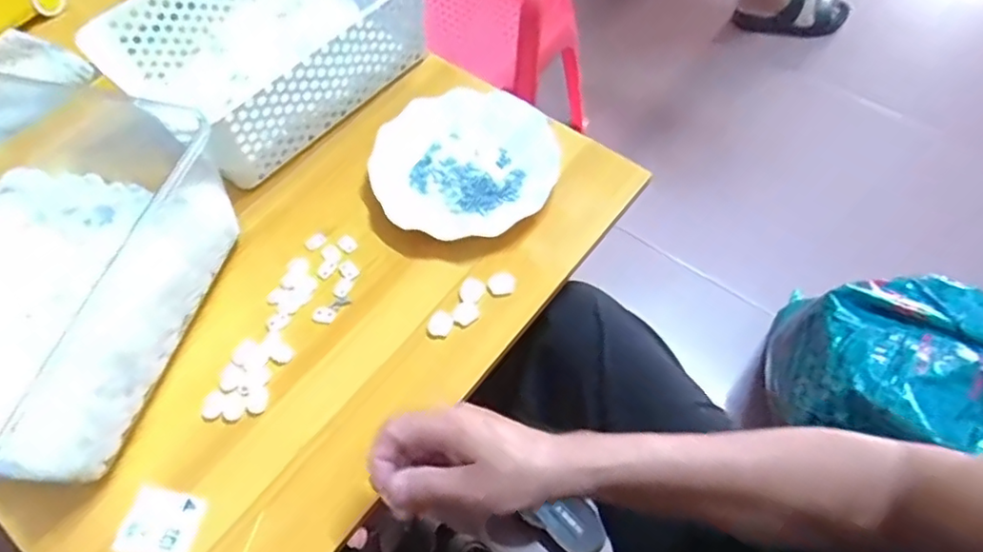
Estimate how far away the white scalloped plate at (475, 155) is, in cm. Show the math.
Edges: (367, 163), (561, 163)
Actual size ~ 19.6 cm
Apparent size = 561 - 367 = 194 px
Focal length ~ 610 px
Depth = focal length * actual size / apparent size = 610 * 19.6 / 194 = 61.6 cm
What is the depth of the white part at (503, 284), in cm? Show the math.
Edges: (486, 284), (516, 284)
Actual size ~ 2.7 cm
Apparent size = 516 - 486 = 30 px
Depth = focal length * actual size / apparent size = 610 * 2.7 / 30 = 54.9 cm
